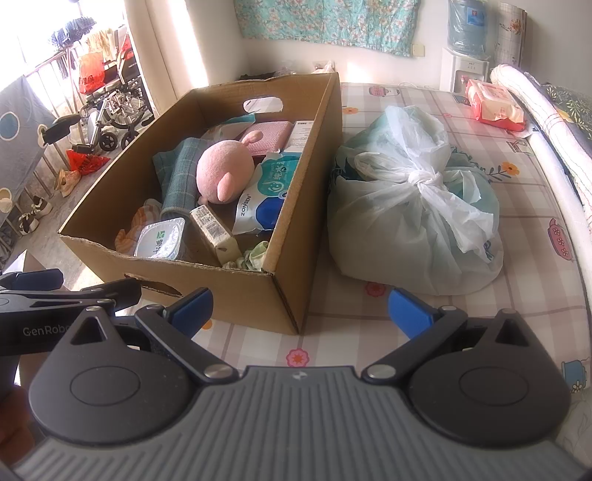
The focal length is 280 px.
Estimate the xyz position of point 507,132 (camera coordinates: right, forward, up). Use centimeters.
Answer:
(44.5, 44.7, 20.2)

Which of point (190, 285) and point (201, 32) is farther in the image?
point (201, 32)

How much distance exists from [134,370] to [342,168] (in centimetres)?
27.9

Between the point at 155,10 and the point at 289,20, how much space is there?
92.3cm

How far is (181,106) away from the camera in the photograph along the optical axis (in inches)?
16.15

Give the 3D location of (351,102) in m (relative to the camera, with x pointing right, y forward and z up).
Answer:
(0.122, 0.607, 0.294)

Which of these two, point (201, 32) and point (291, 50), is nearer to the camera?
point (201, 32)

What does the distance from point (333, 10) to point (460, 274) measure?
1.914 metres

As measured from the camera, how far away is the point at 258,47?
1759 millimetres

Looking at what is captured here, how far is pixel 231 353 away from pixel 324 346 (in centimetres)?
8.8

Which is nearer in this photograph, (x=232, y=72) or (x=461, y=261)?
(x=461, y=261)

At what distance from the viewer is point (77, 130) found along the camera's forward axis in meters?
1.565

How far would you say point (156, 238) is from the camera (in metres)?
0.256

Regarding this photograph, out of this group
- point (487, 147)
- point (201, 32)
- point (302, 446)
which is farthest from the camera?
point (201, 32)

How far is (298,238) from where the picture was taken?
0.207m

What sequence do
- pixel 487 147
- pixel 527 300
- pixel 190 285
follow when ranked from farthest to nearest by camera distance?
1. pixel 487 147
2. pixel 527 300
3. pixel 190 285

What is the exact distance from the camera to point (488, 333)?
6.5cm

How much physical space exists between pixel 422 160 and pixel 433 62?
1.884 metres

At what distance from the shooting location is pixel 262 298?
7.36 inches

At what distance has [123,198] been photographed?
0.996 ft

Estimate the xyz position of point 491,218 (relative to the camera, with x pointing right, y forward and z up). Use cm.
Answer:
(16.9, 20.2, 0.7)

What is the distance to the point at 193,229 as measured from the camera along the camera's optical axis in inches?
11.20

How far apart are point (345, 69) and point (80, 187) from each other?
7.210 ft
